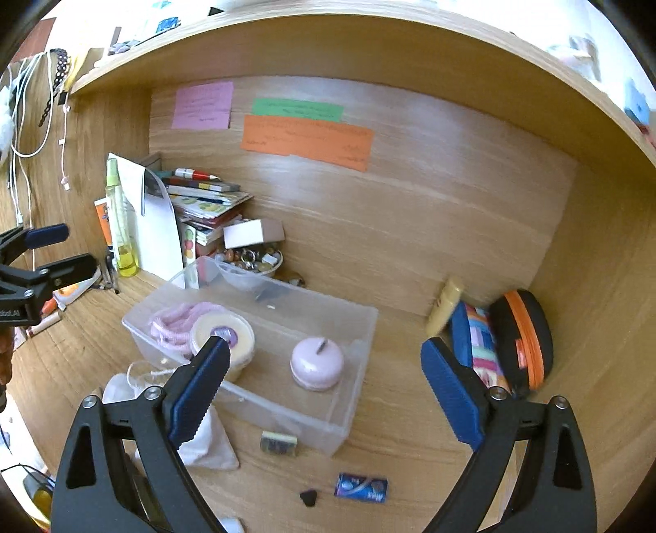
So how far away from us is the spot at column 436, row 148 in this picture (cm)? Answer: It's roughly 28.7 centimetres from the lens.
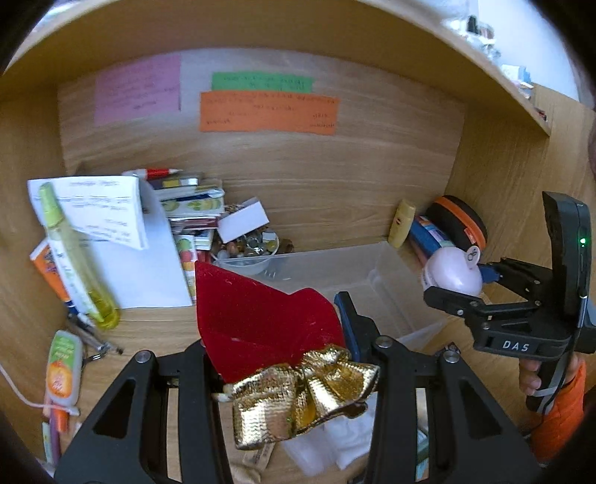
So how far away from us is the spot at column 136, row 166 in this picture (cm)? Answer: It's roughly 27.6 centimetres from the lens.
